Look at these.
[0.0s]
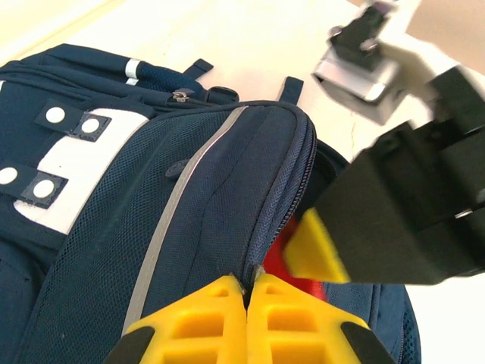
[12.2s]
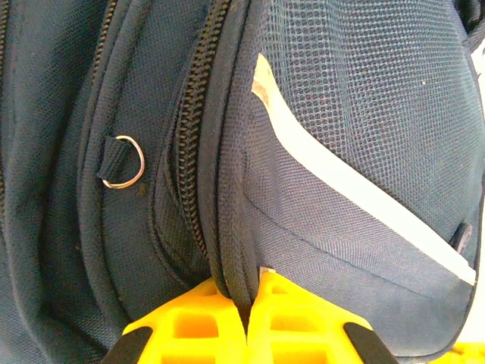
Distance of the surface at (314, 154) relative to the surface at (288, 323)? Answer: Approximately 0.050 metres.
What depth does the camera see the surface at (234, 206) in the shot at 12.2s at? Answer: Roughly 0.076 metres.
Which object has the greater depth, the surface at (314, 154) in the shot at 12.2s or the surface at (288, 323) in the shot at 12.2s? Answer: The surface at (314, 154) in the shot at 12.2s is more distant.
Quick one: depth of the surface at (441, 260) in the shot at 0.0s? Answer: 0.107 metres.
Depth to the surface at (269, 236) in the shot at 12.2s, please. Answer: 0.094 metres, roughly.
